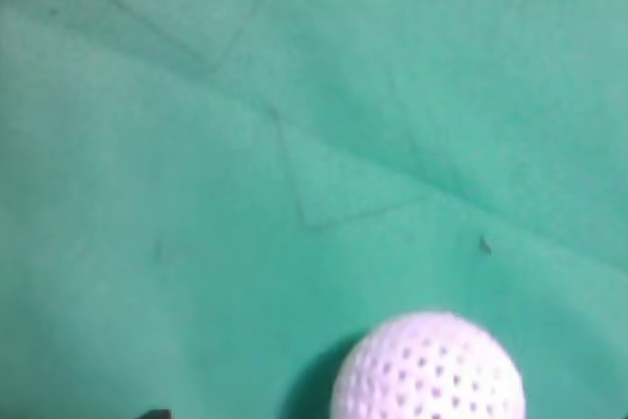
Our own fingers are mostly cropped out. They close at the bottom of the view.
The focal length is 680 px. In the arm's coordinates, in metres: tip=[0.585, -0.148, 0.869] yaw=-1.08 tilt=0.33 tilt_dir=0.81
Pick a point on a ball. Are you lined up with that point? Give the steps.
Ball: pixel (430, 414)
Where the gripper would land: (401, 378)
Gap right in the image ≈ 0.006 m
Gap up in the image ≈ -0.006 m
Image right, in the arm's axes = (cos(yaw), sin(yaw)) = (cos(-1.08), sin(-1.08)) = (0.471, -0.882)
Image up, in the arm's axes = (-sin(yaw), cos(yaw)) = (0.882, 0.471)
Move = gap right * image right + gap up * image up = 0.006 * (0.471, -0.882) + (-0.006) * (0.882, 0.471) = (-0.002, -0.008) m
New position = tip + move = (0.585, -0.148) + (-0.002, -0.008) = (0.583, -0.156) m
Distance to move = sqrt((-0.002)^2 + (-0.008)^2) = 0.008 m
Lined up (within 0.02 m)? 0.008 < 0.02, so yes
